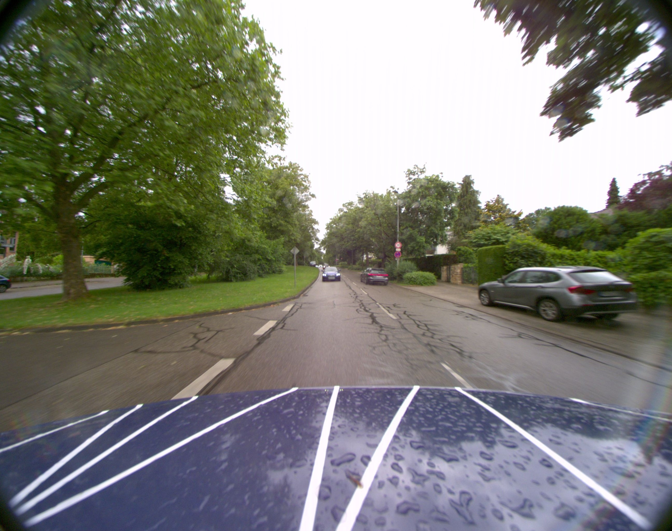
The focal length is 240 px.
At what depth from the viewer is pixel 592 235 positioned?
13.4 m

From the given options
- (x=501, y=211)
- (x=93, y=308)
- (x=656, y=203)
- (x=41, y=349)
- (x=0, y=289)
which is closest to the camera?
(x=41, y=349)

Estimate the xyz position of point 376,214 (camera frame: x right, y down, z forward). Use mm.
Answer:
(3769, -5200, 22833)

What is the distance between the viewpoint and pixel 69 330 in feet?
21.2

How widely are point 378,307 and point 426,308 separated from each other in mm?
1932

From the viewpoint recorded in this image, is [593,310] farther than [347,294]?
No

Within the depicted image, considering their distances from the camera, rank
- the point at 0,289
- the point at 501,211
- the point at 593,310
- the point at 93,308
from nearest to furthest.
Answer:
the point at 593,310 < the point at 93,308 < the point at 0,289 < the point at 501,211

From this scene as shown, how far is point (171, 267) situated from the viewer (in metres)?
13.4

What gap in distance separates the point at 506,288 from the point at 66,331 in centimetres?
1344

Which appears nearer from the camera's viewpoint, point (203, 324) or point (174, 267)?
point (203, 324)

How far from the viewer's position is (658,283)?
22.7 ft

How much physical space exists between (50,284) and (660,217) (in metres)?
46.6

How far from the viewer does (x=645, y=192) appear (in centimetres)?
1395

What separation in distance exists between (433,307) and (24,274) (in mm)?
36983

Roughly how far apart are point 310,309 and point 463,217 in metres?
37.9

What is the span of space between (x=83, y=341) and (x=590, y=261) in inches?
836

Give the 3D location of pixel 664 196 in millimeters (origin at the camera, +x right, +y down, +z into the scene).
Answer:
(18553, -4045, 13375)

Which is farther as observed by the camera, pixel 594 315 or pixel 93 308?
pixel 93 308

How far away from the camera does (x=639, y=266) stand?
743 cm

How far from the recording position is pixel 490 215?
113 feet

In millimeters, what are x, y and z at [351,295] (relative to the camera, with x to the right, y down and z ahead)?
(790, 1477, 12711)

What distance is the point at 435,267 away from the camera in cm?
2356

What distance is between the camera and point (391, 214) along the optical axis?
77.5 feet
